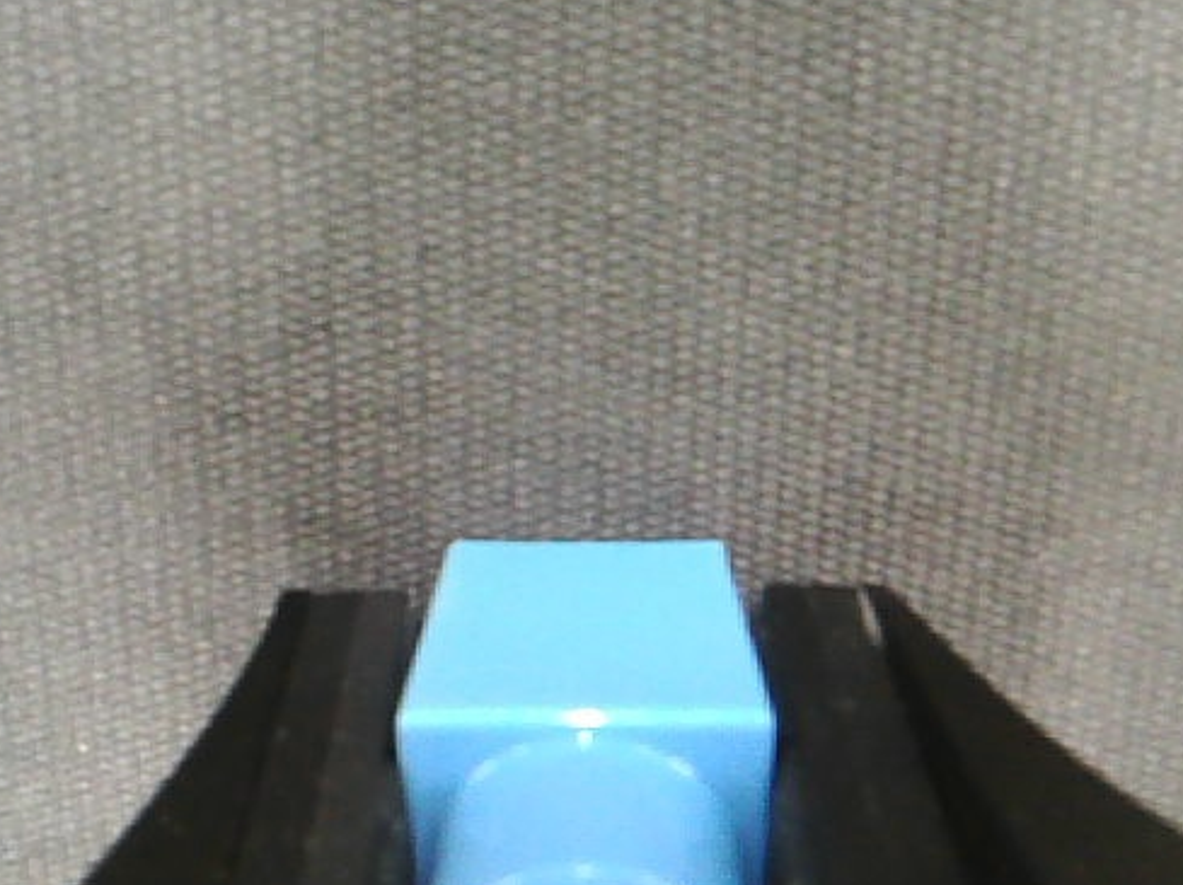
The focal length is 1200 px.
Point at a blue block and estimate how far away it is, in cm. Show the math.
Pixel: (589, 719)
Edges: (400, 758), (772, 758)
Span in the image = 772 - 400 = 372 px
True span ≈ 2.8 cm
Distance from the camera = focal length × true span / span in the image = 1200 × 2.8 / 372 = 9.0 cm
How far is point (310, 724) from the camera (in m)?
0.091
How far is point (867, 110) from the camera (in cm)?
11.7
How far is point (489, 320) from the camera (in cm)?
12.2
